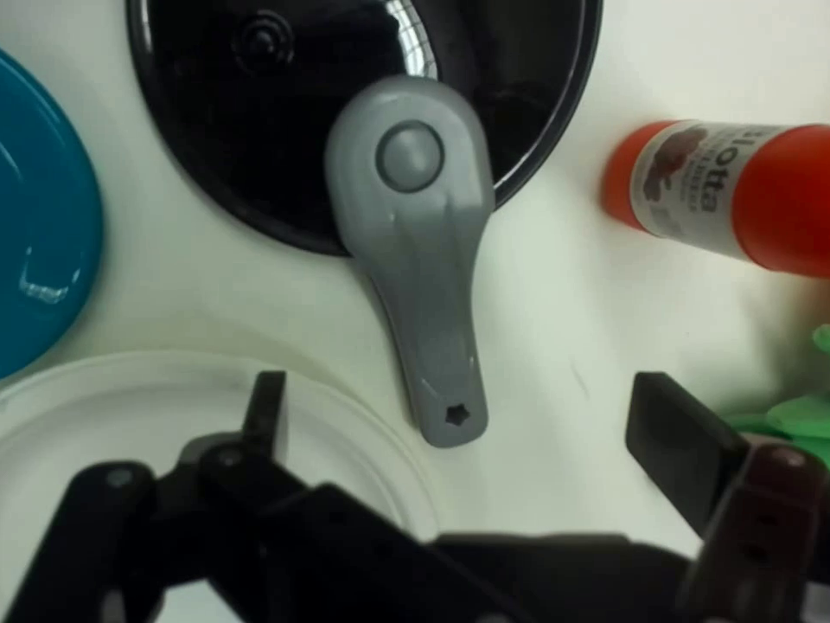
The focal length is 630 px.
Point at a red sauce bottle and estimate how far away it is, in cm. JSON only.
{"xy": [796, 200], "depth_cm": 12.6}
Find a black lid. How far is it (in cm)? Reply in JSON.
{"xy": [285, 121], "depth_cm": 16.6}
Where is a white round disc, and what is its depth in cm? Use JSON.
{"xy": [121, 414], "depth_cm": 19.2}
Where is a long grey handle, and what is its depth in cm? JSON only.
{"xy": [421, 285], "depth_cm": 17.6}
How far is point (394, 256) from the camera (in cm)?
17.0
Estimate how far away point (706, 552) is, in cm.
8.4
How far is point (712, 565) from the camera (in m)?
0.080
